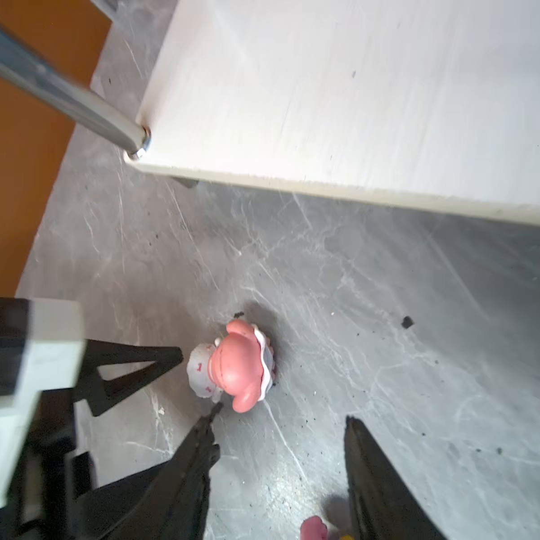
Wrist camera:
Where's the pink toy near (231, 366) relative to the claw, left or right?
left

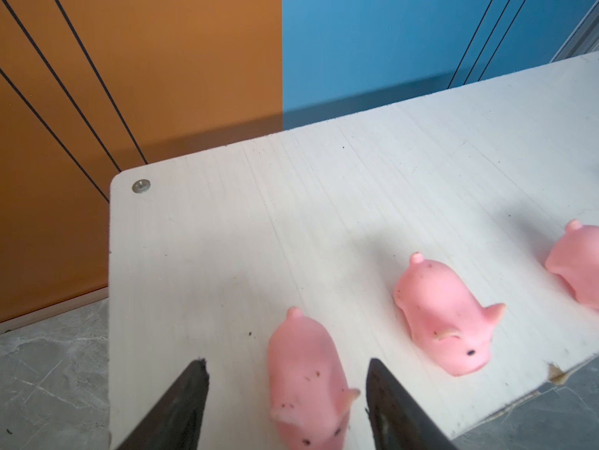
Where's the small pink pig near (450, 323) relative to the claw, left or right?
right

